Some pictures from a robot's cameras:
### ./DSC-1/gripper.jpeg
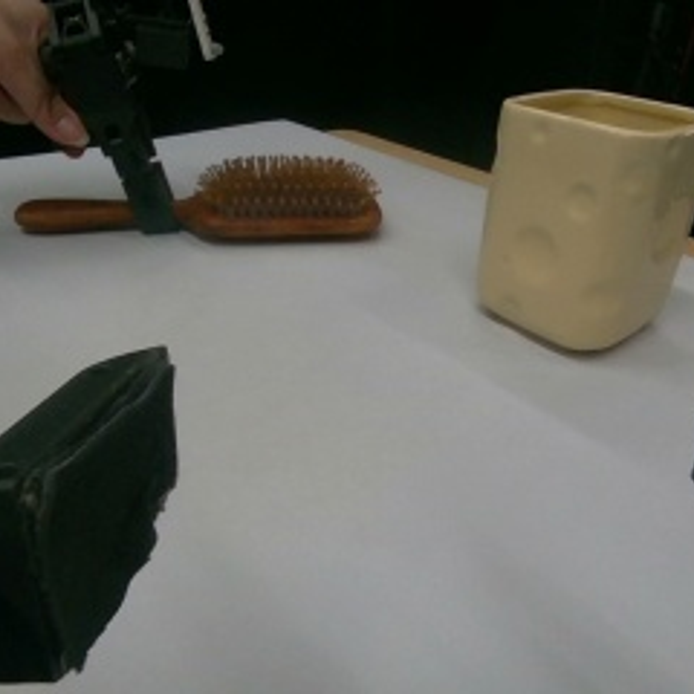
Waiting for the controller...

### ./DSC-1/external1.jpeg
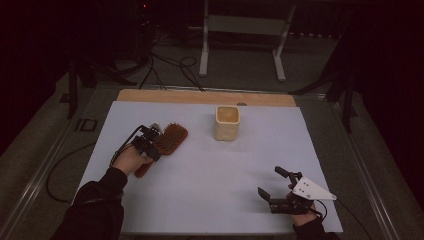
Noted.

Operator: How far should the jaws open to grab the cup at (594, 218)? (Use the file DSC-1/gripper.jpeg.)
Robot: Measured across, the cup at (594, 218) comes to 9.9 centimetres.
